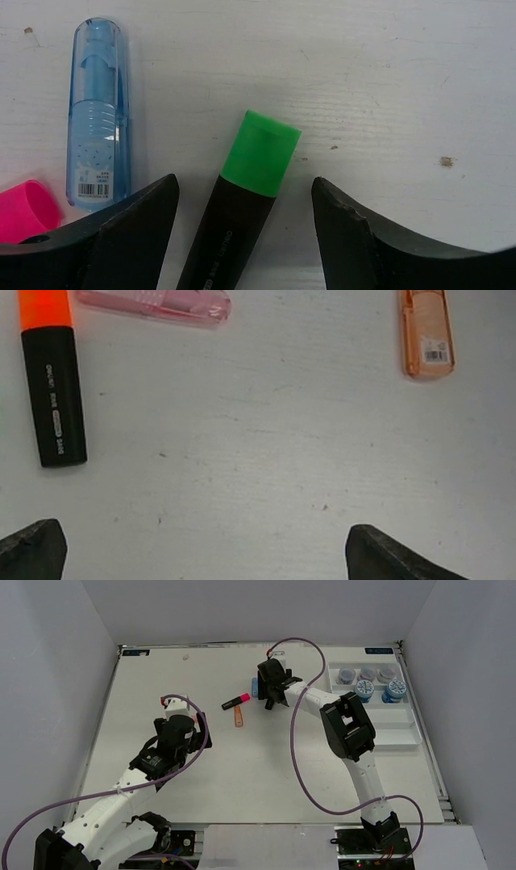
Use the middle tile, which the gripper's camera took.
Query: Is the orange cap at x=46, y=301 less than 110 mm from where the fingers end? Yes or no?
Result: no
